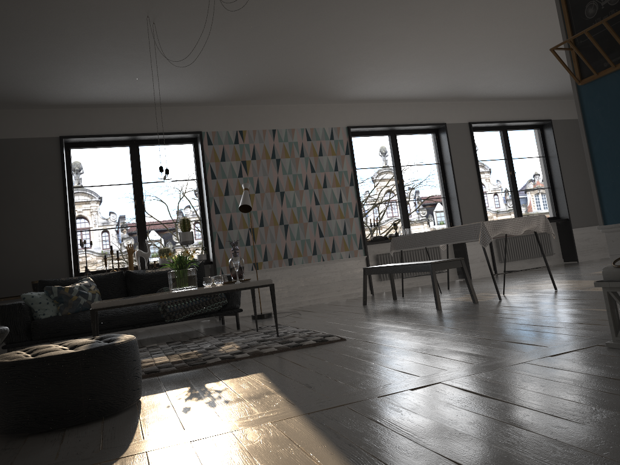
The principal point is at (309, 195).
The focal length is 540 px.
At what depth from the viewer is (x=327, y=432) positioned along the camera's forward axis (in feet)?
6.23

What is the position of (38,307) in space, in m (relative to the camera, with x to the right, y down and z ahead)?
(-2.63, 1.08, 5.19)

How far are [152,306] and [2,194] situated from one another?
2729 millimetres

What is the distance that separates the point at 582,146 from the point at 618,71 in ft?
26.1

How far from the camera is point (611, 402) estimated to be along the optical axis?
5.99 feet

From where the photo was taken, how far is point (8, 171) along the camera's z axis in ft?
21.9

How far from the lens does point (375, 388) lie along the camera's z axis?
244 cm

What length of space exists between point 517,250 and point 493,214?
130 feet

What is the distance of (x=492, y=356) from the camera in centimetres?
278

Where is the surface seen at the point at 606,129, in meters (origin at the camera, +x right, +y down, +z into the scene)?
(1.64, -0.37, 2.96)

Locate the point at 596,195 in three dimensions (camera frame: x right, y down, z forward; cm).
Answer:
(162, 0, 304)

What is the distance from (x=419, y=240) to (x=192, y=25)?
3516 mm

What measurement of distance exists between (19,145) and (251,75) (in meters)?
3.07

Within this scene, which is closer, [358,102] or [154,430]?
[154,430]

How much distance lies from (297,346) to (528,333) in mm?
1568

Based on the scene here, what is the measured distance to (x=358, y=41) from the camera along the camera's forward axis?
6.07 m

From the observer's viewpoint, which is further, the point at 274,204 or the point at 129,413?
the point at 274,204

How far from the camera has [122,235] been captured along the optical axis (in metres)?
36.3

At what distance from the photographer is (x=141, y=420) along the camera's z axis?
2.41 m

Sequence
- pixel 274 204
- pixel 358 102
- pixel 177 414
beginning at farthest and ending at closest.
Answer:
pixel 358 102 > pixel 274 204 > pixel 177 414

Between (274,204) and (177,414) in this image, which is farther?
(274,204)

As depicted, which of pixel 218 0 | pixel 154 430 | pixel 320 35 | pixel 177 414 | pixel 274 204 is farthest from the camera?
pixel 274 204

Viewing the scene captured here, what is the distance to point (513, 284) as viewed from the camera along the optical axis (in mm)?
6729
